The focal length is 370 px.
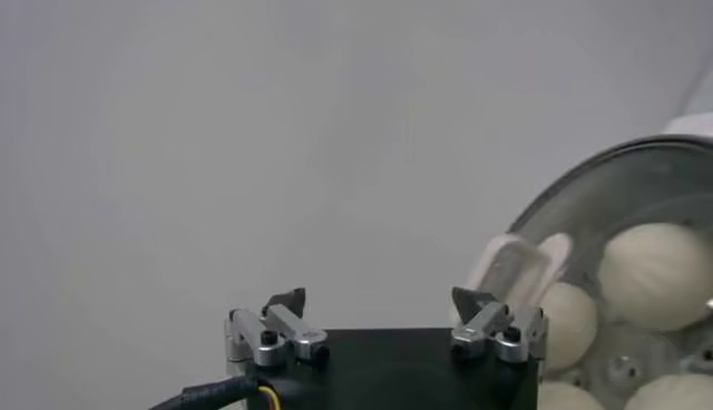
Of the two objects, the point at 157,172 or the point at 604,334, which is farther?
the point at 157,172

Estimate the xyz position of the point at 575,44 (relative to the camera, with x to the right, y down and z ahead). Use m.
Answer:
(0.320, -0.244, 0.539)

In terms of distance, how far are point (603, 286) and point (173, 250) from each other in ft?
1.826

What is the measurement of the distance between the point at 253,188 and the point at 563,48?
510 mm

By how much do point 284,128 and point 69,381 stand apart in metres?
0.531

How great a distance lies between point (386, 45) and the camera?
543 mm

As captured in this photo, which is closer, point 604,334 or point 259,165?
point 604,334

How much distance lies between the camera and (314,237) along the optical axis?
57.0cm

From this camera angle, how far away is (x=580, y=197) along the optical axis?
0.321 metres

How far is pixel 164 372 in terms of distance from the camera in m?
0.586

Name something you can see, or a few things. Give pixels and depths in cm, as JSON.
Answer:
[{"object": "steamer", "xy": [580, 184], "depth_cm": 31.8}]

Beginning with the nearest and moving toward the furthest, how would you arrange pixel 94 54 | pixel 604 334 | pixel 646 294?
pixel 646 294
pixel 604 334
pixel 94 54

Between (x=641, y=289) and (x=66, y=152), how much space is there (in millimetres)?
711

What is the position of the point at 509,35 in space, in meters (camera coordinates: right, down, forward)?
(0.222, -0.257, 0.538)

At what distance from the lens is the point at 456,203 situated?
56.4 cm

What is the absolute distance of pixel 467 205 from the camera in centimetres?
56.3

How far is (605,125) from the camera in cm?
54.9

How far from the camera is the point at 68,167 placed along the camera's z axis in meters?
0.546
